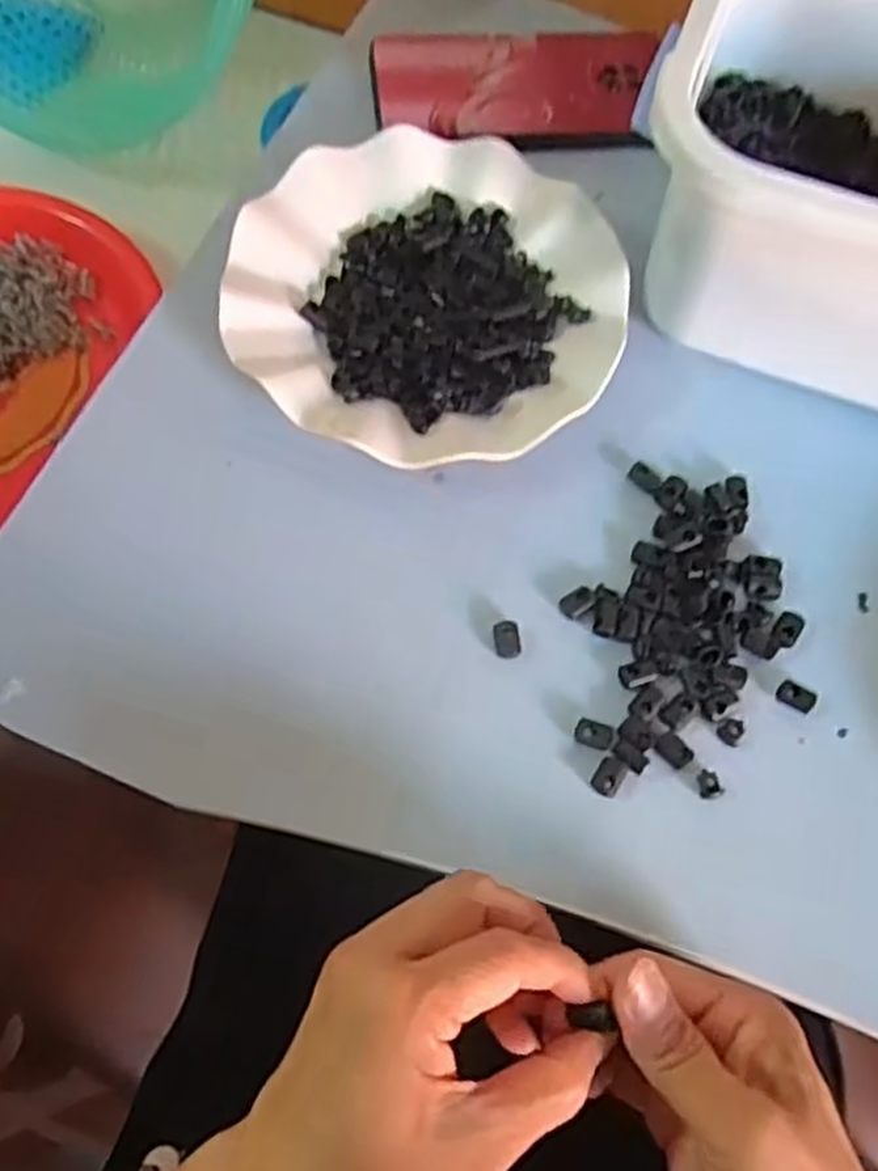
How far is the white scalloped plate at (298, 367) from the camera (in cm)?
43.6
